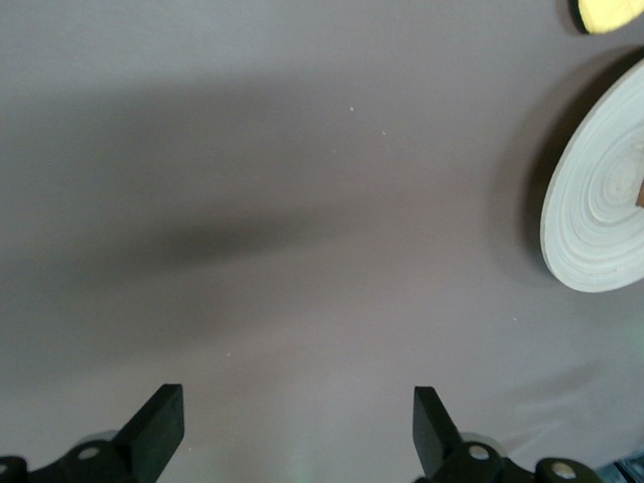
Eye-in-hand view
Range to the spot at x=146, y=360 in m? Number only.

0.398

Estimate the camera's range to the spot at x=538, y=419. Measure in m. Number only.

0.682

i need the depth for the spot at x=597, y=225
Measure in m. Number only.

0.477

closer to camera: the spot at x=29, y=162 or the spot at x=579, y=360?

spot at x=29, y=162

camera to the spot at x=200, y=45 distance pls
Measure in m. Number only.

0.290

